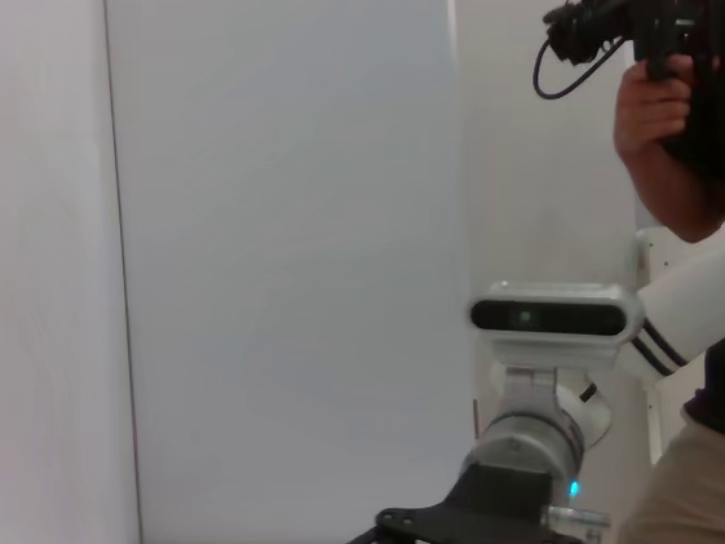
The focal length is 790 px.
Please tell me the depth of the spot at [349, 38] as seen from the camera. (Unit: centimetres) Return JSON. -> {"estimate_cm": 81.1}
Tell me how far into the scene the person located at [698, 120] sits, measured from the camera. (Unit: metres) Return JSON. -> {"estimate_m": 0.873}
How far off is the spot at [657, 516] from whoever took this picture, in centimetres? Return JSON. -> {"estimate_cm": 92.6}
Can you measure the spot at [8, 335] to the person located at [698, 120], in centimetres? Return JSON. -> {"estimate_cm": 72.8}
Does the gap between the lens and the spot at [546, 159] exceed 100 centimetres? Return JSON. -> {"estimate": true}
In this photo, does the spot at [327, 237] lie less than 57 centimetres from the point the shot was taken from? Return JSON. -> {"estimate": false}
